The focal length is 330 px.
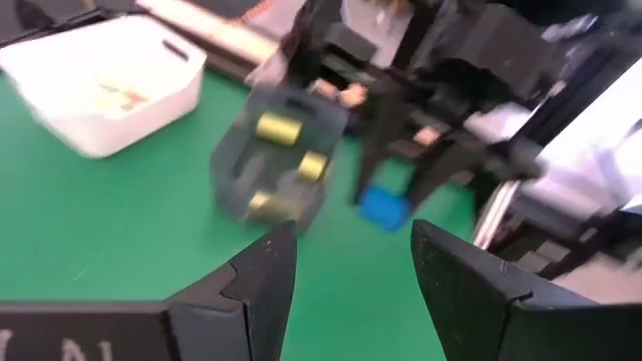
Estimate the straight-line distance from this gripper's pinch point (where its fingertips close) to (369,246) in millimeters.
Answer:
330

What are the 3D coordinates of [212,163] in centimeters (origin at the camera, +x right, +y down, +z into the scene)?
(-11.9, -2.1, 34.7)

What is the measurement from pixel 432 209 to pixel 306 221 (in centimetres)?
22.4

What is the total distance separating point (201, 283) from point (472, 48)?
187 millimetres

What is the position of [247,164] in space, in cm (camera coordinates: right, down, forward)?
(-10.7, -2.6, 45.5)

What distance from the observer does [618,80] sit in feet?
1.23

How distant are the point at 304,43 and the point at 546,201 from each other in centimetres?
46.8

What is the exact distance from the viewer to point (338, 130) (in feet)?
1.55

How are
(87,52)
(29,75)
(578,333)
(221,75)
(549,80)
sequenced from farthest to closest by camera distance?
(221,75) > (87,52) > (29,75) > (549,80) > (578,333)

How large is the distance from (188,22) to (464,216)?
2.037 feet

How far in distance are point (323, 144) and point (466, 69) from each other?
0.31 m

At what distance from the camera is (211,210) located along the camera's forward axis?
15.67 inches

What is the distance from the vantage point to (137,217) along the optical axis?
0.37 m

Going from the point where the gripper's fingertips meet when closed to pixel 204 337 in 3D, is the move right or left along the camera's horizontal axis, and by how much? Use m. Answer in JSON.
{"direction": "left", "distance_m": 0.027}

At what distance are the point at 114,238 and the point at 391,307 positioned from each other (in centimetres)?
31.9

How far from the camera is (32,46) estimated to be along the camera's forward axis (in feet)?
1.21

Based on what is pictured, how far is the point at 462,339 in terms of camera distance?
7.4 cm

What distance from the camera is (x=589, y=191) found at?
1.836ft

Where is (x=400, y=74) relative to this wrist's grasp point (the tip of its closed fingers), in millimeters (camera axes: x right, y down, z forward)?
(43, -94, 113)

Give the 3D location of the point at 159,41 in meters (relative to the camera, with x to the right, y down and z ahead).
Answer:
(-0.243, -0.211, 0.478)

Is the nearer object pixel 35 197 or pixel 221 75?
pixel 35 197

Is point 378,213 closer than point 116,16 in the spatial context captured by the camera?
Yes

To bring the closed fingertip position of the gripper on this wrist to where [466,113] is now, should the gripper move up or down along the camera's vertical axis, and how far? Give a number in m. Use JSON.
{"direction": "up", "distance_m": 0.068}

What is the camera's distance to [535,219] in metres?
0.51

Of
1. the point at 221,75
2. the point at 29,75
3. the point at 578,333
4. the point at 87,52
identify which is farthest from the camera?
the point at 221,75

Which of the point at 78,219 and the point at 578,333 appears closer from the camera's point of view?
the point at 578,333

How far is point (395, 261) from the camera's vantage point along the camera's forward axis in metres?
0.42
